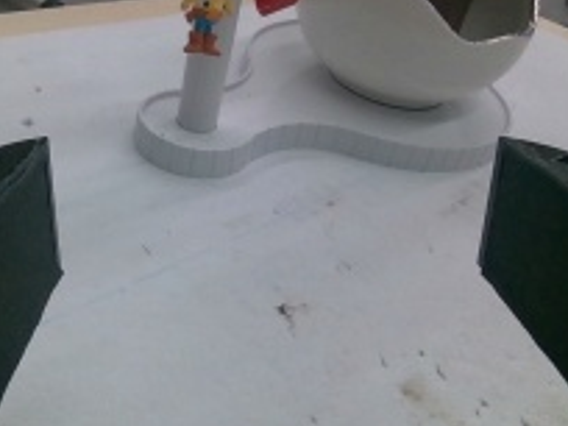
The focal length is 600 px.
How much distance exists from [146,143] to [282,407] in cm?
14.0

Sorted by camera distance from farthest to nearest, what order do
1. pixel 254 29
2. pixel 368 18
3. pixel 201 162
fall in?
1. pixel 254 29
2. pixel 368 18
3. pixel 201 162

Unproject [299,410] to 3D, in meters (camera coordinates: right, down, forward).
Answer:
(0.004, 0.061, 0.194)

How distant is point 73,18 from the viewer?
39.2 cm

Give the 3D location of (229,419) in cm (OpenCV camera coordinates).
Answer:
(-1.7, 6.2, 18.5)

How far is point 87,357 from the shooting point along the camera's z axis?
0.612ft

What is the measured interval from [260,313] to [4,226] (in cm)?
15.2

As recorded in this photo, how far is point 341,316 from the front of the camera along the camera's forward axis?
0.761ft

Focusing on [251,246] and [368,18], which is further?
[368,18]

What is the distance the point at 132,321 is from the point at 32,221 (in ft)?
0.403

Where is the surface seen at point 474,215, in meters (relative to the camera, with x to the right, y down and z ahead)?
(0.093, 0.001, 0.312)

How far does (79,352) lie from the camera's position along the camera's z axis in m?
0.188

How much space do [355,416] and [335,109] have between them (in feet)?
0.596

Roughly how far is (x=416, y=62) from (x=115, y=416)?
0.225 meters

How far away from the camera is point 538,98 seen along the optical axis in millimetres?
465

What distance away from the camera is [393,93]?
13.20 inches

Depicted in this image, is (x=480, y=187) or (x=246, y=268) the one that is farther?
(x=480, y=187)

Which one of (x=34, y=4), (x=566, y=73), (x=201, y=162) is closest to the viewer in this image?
(x=201, y=162)

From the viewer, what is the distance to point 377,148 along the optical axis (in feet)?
1.064

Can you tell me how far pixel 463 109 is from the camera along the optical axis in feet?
1.245

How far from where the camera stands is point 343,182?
0.306m

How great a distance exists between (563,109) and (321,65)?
0.195m

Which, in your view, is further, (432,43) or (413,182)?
(413,182)
